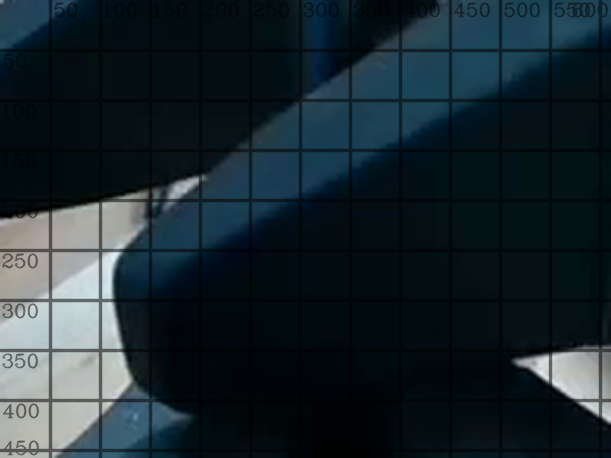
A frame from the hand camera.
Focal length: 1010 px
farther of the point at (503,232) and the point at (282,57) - the point at (282,57)
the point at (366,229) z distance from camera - 7 centimeters
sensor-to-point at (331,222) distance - 7 centimeters
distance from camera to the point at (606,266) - 8 centimeters
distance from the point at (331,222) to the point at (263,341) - 1 centimeter
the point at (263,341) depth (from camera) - 7 centimeters
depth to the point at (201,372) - 7 centimeters
